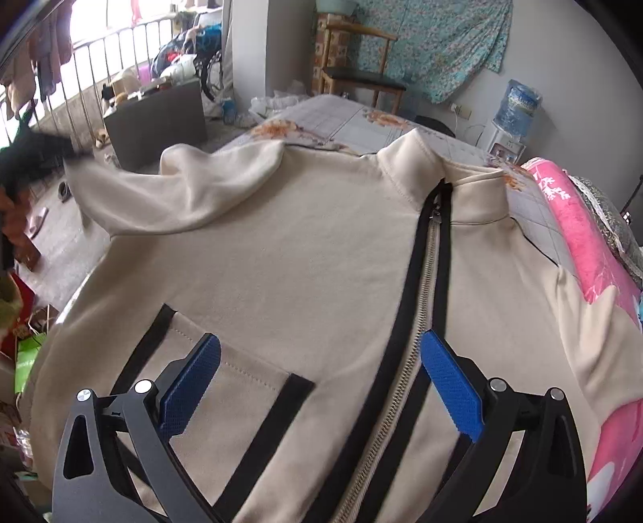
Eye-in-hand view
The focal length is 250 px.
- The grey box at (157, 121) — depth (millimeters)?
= 931
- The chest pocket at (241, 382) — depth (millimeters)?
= 140
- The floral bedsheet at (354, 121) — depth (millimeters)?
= 412
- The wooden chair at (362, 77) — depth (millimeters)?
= 990
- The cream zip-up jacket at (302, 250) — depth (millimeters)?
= 201
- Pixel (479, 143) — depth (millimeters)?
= 1375
